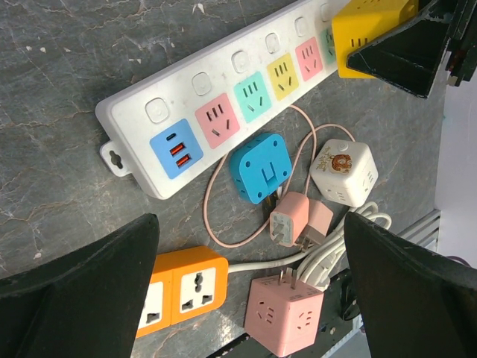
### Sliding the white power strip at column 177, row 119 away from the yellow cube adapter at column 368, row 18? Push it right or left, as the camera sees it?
left

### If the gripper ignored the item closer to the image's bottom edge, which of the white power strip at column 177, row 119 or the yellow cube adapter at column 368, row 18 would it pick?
the yellow cube adapter

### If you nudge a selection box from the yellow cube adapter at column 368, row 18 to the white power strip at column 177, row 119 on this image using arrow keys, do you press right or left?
left

